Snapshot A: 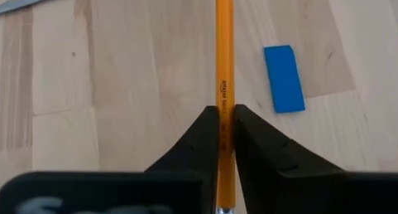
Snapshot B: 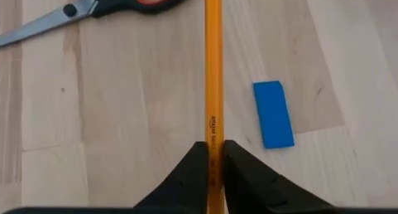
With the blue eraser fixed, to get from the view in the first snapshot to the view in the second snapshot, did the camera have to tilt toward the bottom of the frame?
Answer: no
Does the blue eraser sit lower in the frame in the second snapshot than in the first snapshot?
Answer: yes
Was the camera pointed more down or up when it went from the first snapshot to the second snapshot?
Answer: up
